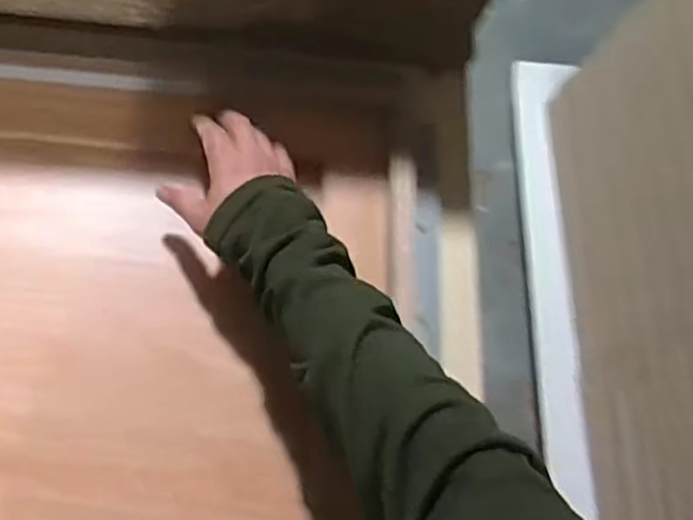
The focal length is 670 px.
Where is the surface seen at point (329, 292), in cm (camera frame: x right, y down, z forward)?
(-1.4, 2.0, 41.6)

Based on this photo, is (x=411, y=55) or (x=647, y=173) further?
(x=647, y=173)

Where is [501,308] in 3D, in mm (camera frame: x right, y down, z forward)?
(304, 103, 1494)

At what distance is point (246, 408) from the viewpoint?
529 millimetres

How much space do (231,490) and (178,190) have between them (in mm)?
238

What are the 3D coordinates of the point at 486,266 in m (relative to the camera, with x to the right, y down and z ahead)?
(0.279, 0.014, 1.522)

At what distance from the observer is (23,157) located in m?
0.54

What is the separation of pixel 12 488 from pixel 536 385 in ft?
3.76

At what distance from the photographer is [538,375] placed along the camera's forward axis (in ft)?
4.59

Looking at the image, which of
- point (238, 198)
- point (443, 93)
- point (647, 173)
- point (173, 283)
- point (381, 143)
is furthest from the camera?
point (647, 173)

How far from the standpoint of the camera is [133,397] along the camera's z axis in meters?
0.52

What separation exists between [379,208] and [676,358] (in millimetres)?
719

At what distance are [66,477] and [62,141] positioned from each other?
287mm

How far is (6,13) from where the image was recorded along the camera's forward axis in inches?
22.72

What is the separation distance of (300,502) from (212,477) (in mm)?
70

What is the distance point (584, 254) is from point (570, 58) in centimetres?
49.7

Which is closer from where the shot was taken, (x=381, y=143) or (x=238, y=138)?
(x=238, y=138)

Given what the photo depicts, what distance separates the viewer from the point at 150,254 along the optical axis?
1.786 ft

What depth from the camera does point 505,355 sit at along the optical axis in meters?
1.49

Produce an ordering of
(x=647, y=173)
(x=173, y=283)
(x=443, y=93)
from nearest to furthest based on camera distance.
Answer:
(x=173, y=283), (x=443, y=93), (x=647, y=173)

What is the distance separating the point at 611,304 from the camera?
130.6 centimetres

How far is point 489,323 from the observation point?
1507 millimetres

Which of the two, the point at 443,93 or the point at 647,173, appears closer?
the point at 443,93
